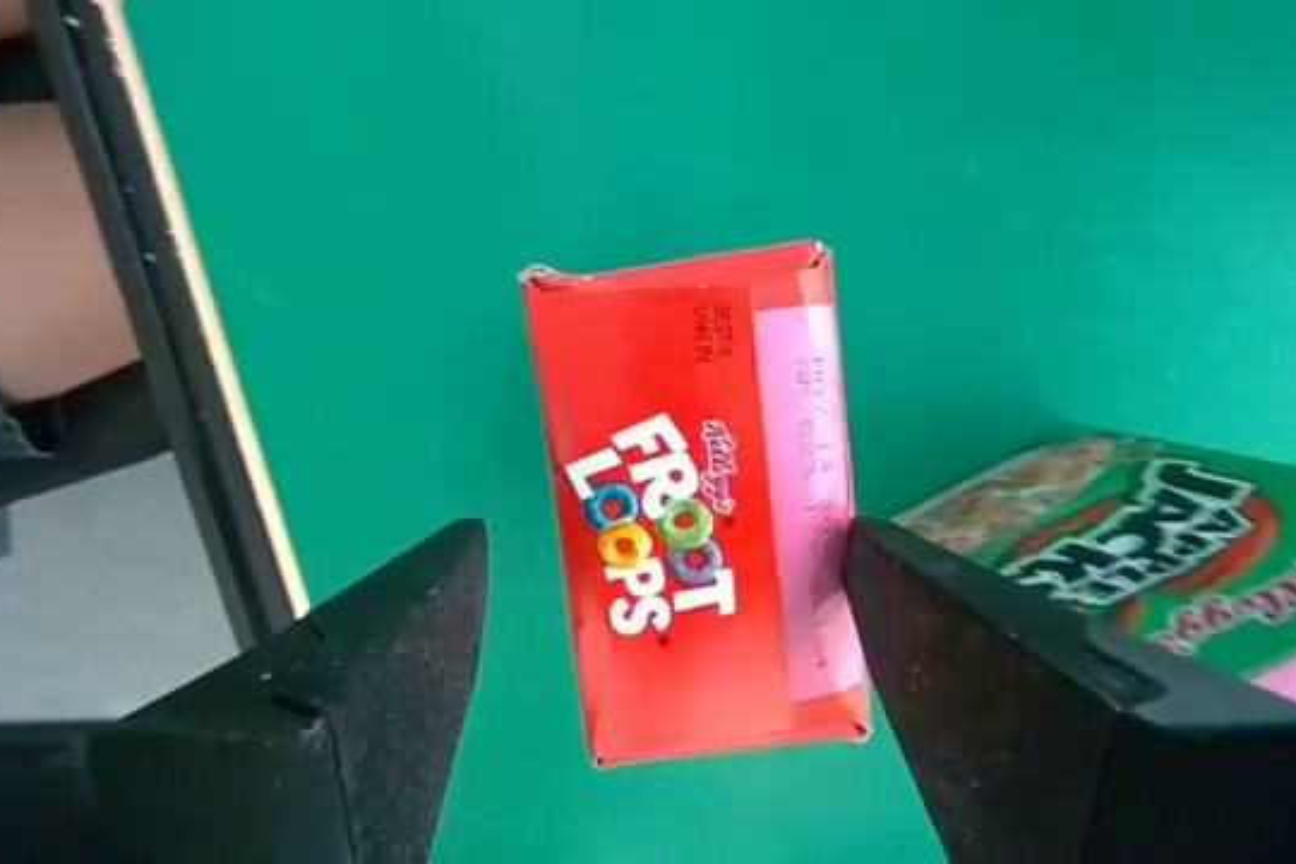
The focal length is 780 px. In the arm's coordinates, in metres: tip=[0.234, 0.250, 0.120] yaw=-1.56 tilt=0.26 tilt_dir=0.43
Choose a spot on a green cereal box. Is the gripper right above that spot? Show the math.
Green cereal box: at (1210, 548)
Spot straight below the gripper: (685, 560)
Offset right in the image ≈ 0.094 m
Offset up in the image ≈ -0.006 m
Image right, in the arm's axes = (cos(yaw), sin(yaw)) = (cos(-1.56), sin(-1.56)) = (0.011, -1.000)
Image up, in the arm's axes = (-sin(yaw), cos(yaw)) = (1.000, 0.011)
Move = offset right × image right + offset up × image up = 0.094 × (0.011, -1.000) + (-0.006) × (1.000, 0.011) = (-0.005, -0.094) m
Goal = tip + move = (0.234, 0.250) + (-0.005, -0.094) = (0.229, 0.156) m
Distance to move = √((-0.005)² + (-0.094)²) = 0.094 m
Lined up (within 0.02 m)? 0.094 ≥ 0.02, so no
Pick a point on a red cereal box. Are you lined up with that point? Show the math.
Red cereal box: at (690, 346)
Spot straight below the gripper: (685, 560)
Offset right in the image ≈ 0.000 m
Offset up in the image ≈ 0.029 m
Image right, in the arm's axes = (cos(yaw), sin(yaw)) = (cos(-1.56), sin(-1.56)) = (0.011, -1.000)
Image up, in the arm's axes = (-sin(yaw), cos(yaw)) = (1.000, 0.011)
Move = offset right × image right + offset up × image up = 0.000 × (0.011, -1.000) + 0.029 × (1.000, 0.011) = (0.029, 0.000) m
Goal = tip + move = (0.234, 0.250) + (0.029, 0.000) = (0.263, 0.250) m
Distance to move = √(0.029² + 0.000²) = 0.029 m
Lined up (within 0.02 m)? 0.029 ≥ 0.02, so no
